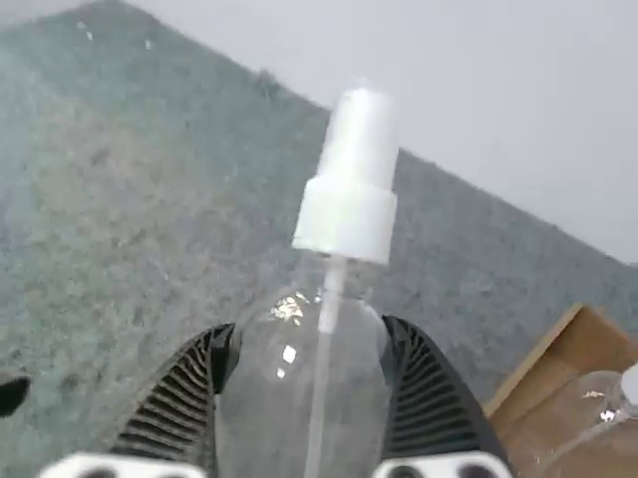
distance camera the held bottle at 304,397 0.110 metres
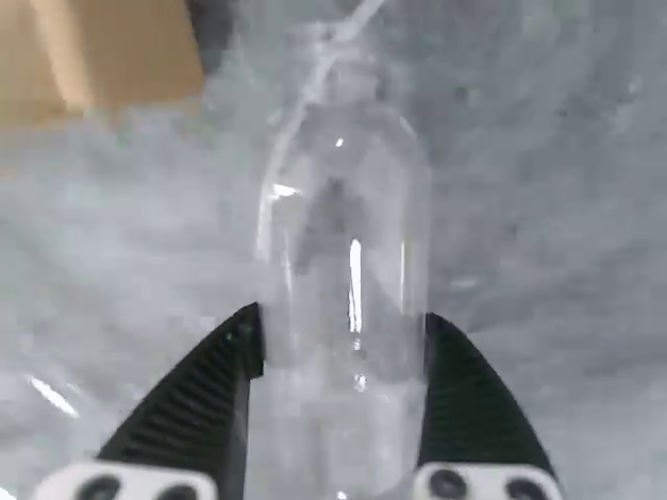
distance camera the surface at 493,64 0.114 metres
